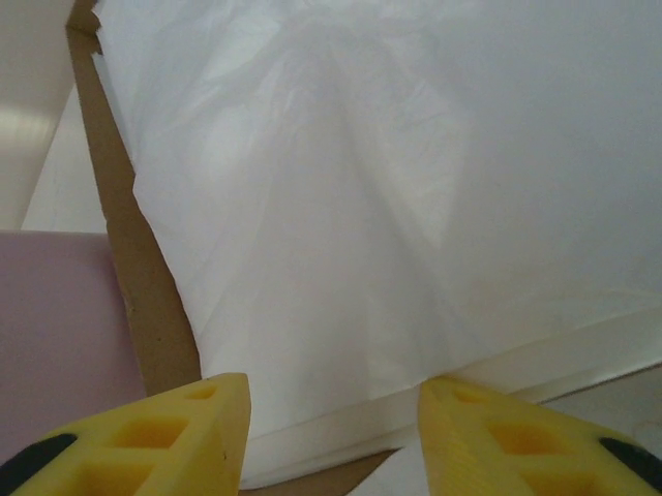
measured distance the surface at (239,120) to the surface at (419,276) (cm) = 7
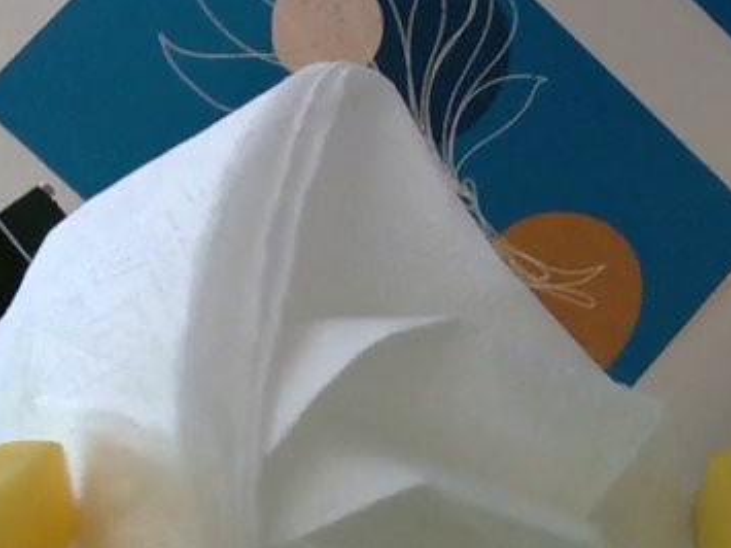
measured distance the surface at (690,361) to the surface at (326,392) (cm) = 75
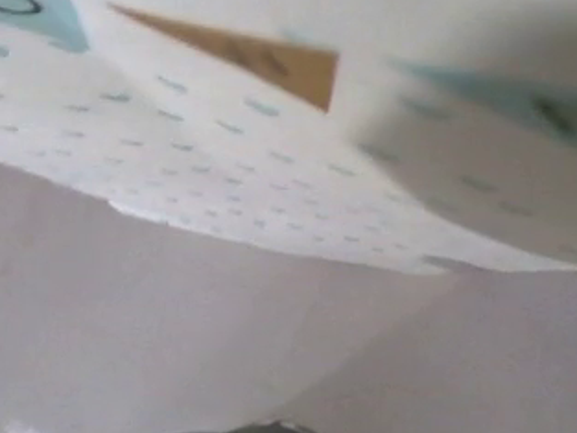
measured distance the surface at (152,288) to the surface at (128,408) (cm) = 5
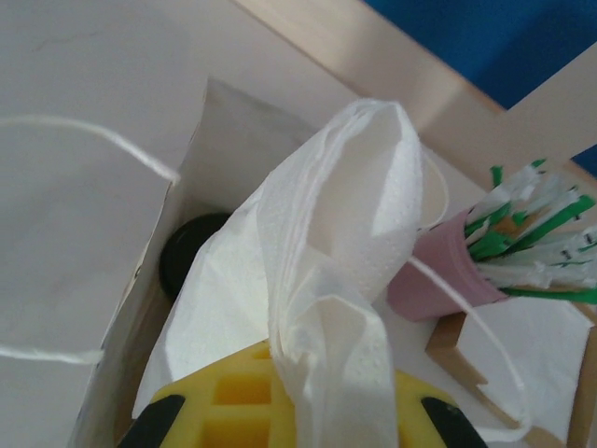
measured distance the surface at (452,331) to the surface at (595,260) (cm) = 19
